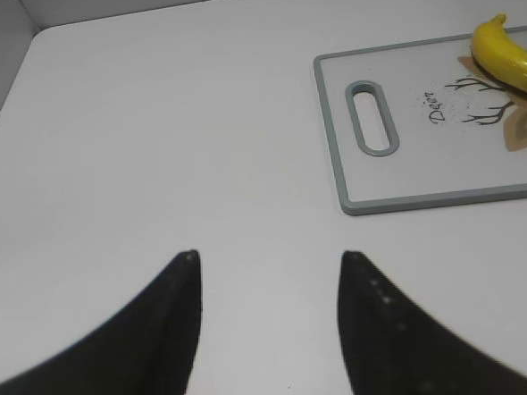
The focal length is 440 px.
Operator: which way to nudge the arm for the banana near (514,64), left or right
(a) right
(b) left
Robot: a
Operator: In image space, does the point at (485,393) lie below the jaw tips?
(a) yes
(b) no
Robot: a
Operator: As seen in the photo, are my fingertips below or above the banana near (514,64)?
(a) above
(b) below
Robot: b
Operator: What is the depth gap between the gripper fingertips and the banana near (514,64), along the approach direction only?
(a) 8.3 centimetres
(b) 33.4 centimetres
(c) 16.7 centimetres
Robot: b
